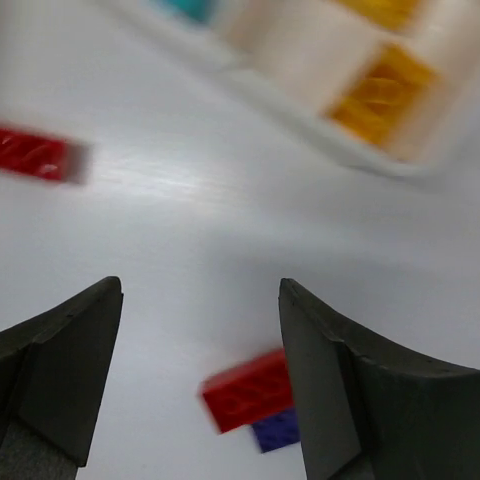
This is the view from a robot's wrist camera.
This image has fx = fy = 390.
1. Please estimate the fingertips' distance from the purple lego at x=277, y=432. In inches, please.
Around 6.6 inches.
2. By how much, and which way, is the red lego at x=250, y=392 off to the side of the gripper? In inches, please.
1.2 inches to the right.
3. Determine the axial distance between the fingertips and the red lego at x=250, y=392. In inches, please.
Around 0.2 inches.
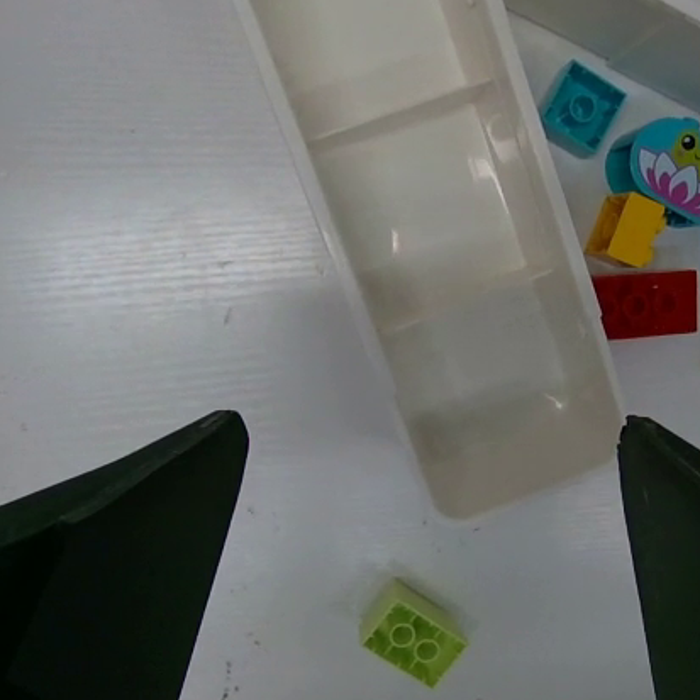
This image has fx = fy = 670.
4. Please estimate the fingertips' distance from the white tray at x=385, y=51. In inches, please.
Around 8.9 inches.
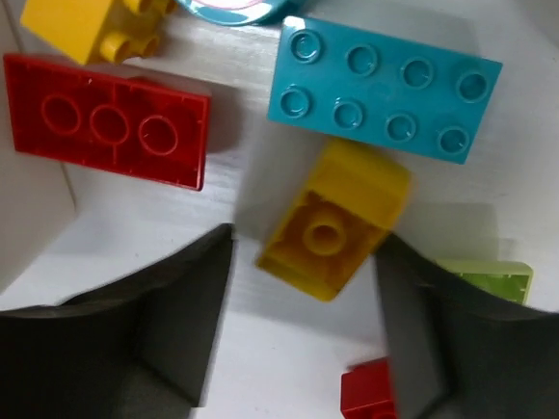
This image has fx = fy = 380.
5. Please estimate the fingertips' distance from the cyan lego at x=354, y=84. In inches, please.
Around 2.5 inches.
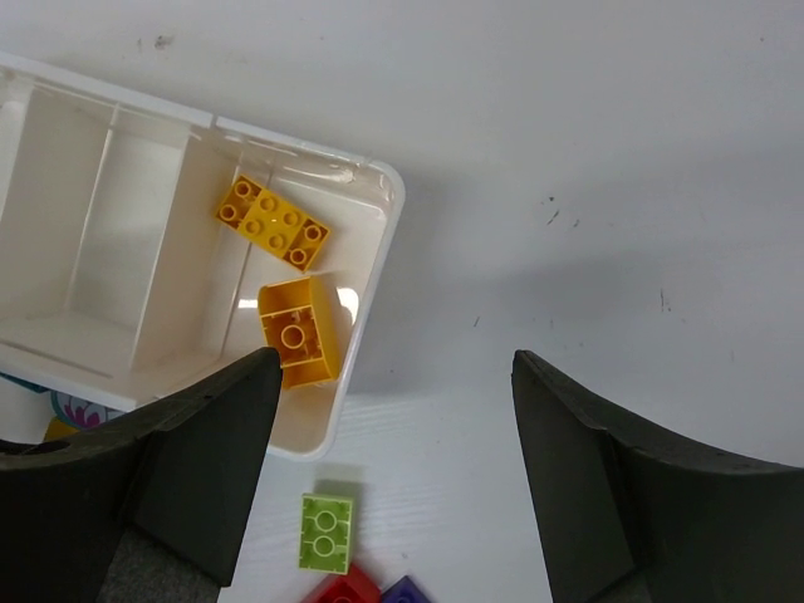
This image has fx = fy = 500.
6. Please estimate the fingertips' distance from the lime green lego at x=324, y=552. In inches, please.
Around 8.3 inches.
